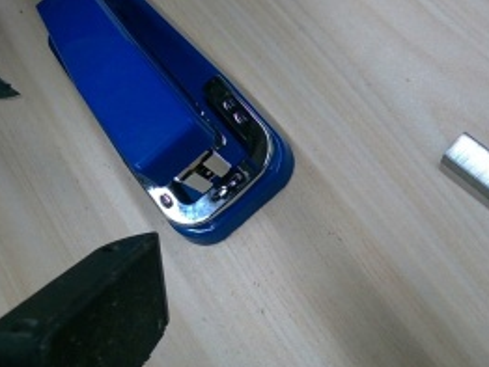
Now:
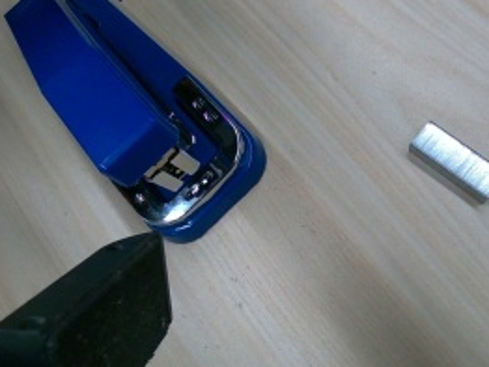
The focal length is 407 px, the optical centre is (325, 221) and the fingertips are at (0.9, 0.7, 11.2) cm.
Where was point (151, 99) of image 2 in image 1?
[185, 98]
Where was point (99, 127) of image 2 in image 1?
[135, 126]
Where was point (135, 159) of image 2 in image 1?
[171, 160]
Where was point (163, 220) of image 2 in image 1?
[188, 221]
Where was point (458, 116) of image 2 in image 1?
out of view
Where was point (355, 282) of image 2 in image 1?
[381, 292]
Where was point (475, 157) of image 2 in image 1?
out of view
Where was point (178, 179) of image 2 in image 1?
[208, 181]
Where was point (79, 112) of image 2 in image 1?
[115, 109]
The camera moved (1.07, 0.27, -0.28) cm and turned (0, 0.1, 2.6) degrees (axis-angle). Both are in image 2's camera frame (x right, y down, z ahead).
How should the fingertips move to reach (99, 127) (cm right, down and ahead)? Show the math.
Same point in image 1: (135, 126)
Lens distortion: small
Without the rotation = (135, 126) rotated by (0, -0.1, -2.6) degrees = (130, 135)
Parallax in x = 130 − 99 = 31 px
Pixels from centre = 130 − 325 = -195 px
Depth = (focal length × move right − pixels from centre × move ahead) ÷ parallax = (407 × 1.07 − (-195) × (-0.28)) ÷ 31 = (435.49 − 54.6) ÷ 31 = 380.89 ÷ 31 = 12.3 cm
Right of the camera = (x − centre x) × depth ÷ focal length = (99 − 325) × 12.3 ÷ 407 = -6.8 cm
Down from the camera = (y − centre y) × depth ÷ focal length = (127 − 221) × 12.3 ÷ 407 = -2.8 cm
Offset = (right, down, depth) − fingertips = (-6.8, -2.8, 12.3) − (0.9, 0.7, 11.2) = (-7.7, -3.5, 1.1) cm
Between the fingers? no
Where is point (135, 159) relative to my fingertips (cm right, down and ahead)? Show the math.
Same point in image 1: (171, 160)
Lens distortion: small
Without the rotation = (171, 160) rotated by (0, -0.1, -2.6) degrees = (168, 167)
Parallax in x = 168 − 135 = 33 px
Pixels from centre = 168 − 325 = -157 px
Depth = (focal length × move right − pixels from centre × move ahead) ÷ parallax = (407 × 1.07 − (-157) × (-0.28)) ÷ 33 = (435.49 − 43.96) ÷ 33 = 391.53 ÷ 33 = 11.9 cm
Right of the camera = (x − centre x) × depth ÷ focal length = (135 − 325) × 11.9 ÷ 407 = -5.6 cm
Down from the camera = (y − centre y) × depth ÷ focal length = (159 − 221) × 11.9 ÷ 407 = -1.8 cm
Offset = (right, down, depth) − fingertips = (-5.6, -1.8, 11.9) − (0.9, 0.7, 11.2) = (-6.5, -2.5, 0.7) cm
Between the fingers? no
